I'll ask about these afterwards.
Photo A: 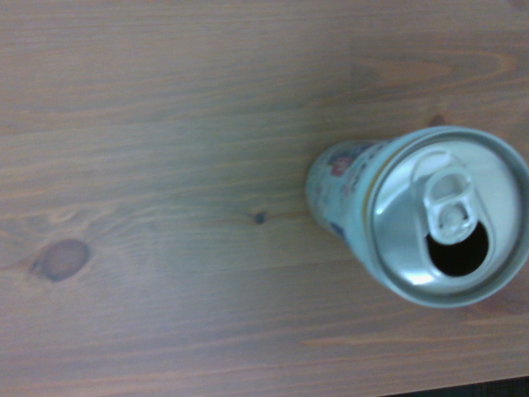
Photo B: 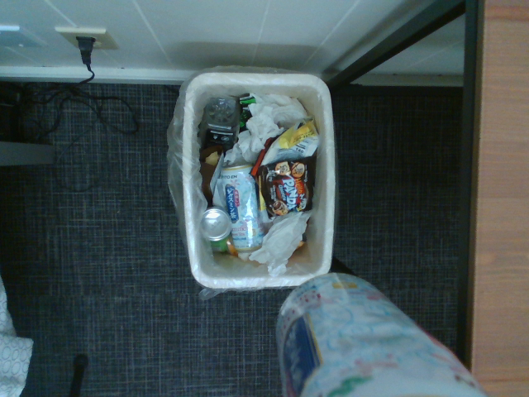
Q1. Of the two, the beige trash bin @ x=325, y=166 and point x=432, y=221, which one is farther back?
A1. Point x=432, y=221.

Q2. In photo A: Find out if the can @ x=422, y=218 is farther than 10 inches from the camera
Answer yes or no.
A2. No.

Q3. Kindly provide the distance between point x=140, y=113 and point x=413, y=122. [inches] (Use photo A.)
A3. 6.1 inches.

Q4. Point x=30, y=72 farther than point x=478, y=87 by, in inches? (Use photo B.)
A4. 14.9 inches.

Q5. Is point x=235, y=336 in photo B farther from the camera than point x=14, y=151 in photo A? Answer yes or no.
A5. Yes.

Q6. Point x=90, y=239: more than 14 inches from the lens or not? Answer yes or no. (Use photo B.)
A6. Yes.

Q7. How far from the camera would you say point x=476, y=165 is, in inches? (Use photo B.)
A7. 15.5 inches.

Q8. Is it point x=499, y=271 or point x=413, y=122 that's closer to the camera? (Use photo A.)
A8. Point x=499, y=271.

